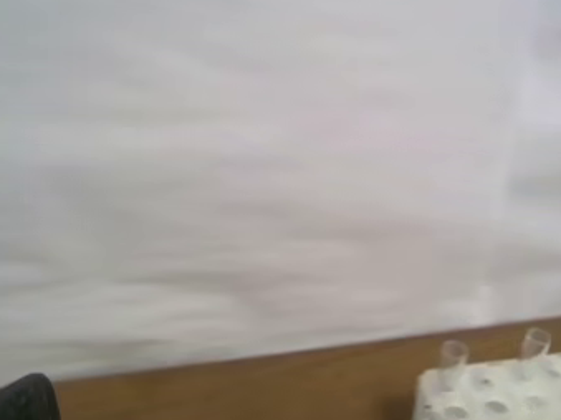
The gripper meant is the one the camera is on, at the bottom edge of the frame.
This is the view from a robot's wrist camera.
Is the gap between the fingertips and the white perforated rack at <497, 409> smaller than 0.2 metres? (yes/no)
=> No
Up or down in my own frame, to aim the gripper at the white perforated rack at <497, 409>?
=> Down
